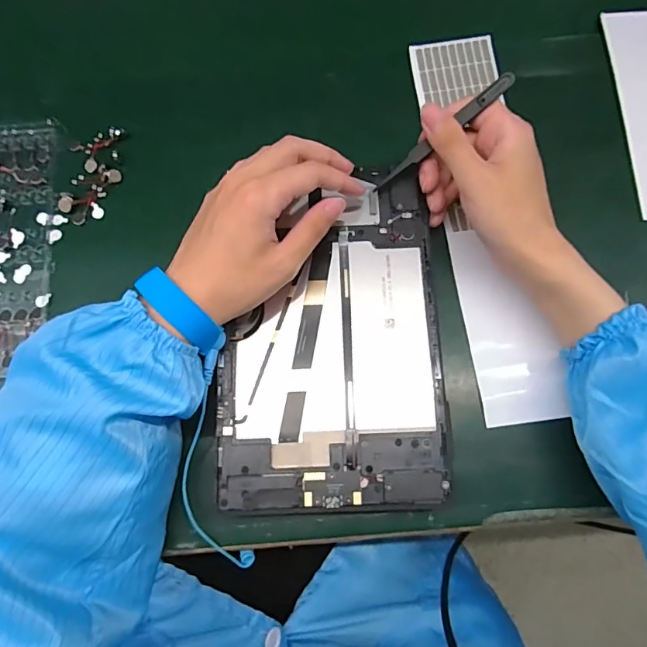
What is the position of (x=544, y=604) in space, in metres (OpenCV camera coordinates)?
(0.484, 0.616, 0.966)

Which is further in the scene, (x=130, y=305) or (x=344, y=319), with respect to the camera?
(x=344, y=319)

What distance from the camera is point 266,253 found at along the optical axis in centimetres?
28.1

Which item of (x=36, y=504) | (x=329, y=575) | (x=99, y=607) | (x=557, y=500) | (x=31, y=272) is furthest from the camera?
(x=329, y=575)

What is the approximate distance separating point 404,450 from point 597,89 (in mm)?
338

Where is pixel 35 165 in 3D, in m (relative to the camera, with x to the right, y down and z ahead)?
(-0.235, -0.128, 0.381)

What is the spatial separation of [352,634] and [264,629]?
7.9 centimetres

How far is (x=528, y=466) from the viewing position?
306mm

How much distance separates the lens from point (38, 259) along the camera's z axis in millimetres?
361

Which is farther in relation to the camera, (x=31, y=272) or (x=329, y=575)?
(x=329, y=575)

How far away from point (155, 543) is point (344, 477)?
0.127m

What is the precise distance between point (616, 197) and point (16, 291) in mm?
472

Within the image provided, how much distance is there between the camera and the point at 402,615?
1.402 ft

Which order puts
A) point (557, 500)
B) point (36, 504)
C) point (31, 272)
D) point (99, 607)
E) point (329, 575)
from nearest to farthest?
point (36, 504)
point (99, 607)
point (557, 500)
point (31, 272)
point (329, 575)

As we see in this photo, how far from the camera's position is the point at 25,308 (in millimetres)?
348

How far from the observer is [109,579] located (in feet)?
0.904

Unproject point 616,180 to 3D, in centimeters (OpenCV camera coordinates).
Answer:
(23.1, -11.2, 36.0)

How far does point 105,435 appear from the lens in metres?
0.241

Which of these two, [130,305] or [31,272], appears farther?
[31,272]

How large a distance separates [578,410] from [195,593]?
39.3cm

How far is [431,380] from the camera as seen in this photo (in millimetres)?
302

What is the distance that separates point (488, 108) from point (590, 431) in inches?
8.64

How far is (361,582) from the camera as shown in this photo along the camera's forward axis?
0.428 m
